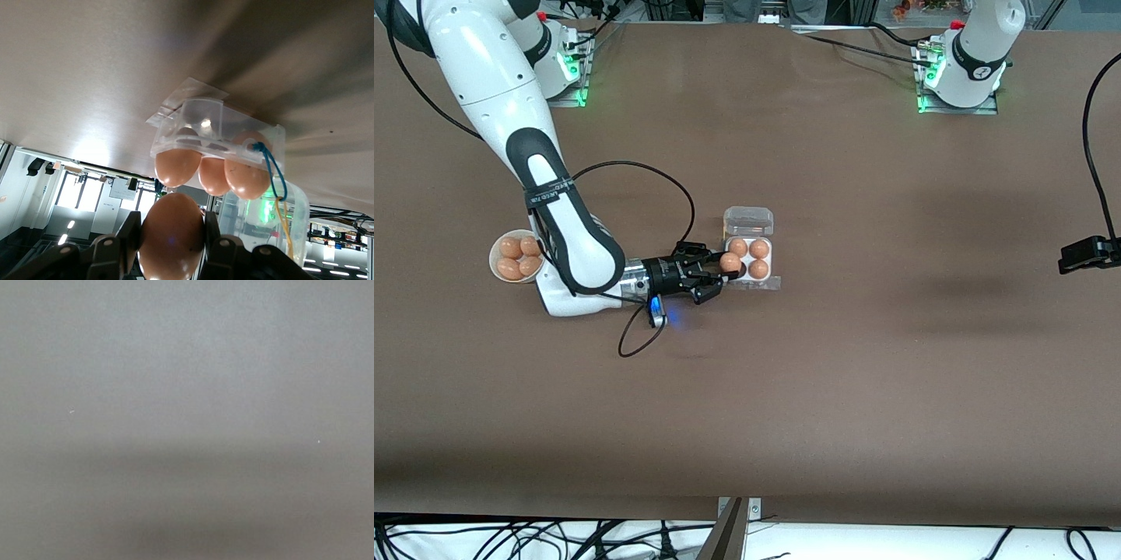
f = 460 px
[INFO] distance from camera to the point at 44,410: 519 millimetres
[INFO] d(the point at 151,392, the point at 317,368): 184 millimetres
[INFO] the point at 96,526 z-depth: 528 millimetres
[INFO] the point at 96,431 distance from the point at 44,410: 61 millimetres
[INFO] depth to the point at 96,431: 519 millimetres
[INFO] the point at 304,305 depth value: 502 millimetres
